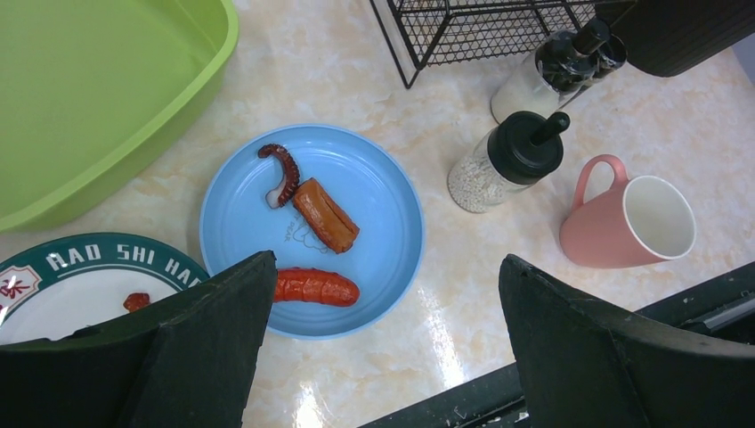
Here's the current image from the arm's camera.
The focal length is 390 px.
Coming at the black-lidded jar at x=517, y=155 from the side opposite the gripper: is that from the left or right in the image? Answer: Right
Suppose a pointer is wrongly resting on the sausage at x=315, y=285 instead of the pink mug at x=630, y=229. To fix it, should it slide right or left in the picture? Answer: Right
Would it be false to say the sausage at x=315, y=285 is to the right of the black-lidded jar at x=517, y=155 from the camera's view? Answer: Yes
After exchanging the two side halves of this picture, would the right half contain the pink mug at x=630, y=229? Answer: No
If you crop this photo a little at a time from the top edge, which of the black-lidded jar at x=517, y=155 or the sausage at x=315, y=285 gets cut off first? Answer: The black-lidded jar
